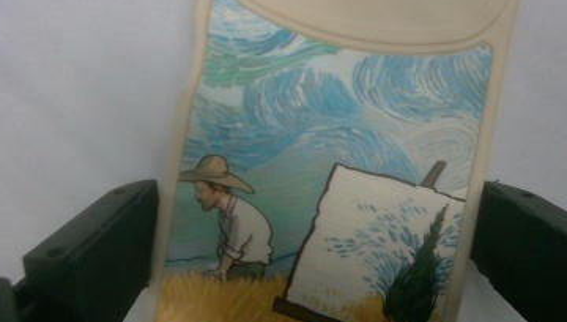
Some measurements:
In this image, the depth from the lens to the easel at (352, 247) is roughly 0.075 m.
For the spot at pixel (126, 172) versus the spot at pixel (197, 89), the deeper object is the spot at pixel (126, 172).
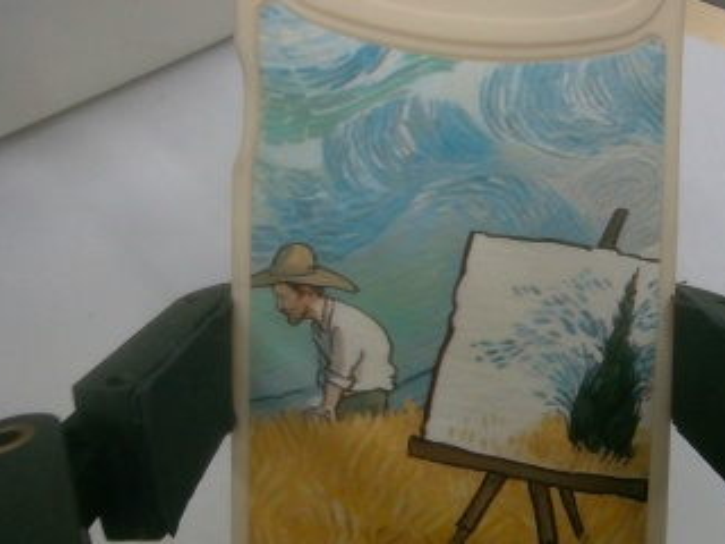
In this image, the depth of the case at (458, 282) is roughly 0.073 m.
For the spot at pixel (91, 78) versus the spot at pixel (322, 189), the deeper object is the spot at pixel (91, 78).
